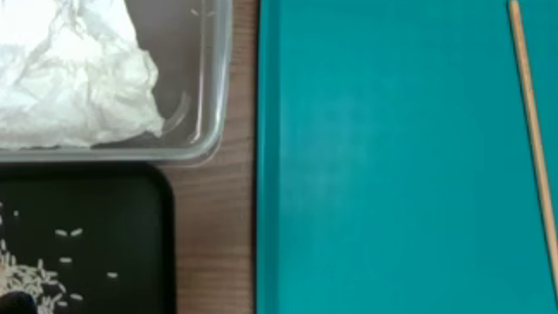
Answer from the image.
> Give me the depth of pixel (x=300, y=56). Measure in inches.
15.7 inches.
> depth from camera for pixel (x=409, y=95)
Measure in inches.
16.1 inches.
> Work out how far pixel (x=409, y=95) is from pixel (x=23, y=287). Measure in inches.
11.5 inches.
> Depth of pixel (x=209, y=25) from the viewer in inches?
15.0 inches.
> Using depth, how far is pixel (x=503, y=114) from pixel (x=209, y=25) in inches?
9.1 inches.
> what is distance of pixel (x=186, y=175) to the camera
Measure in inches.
15.3 inches.
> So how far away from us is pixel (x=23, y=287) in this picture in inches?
14.6 inches.
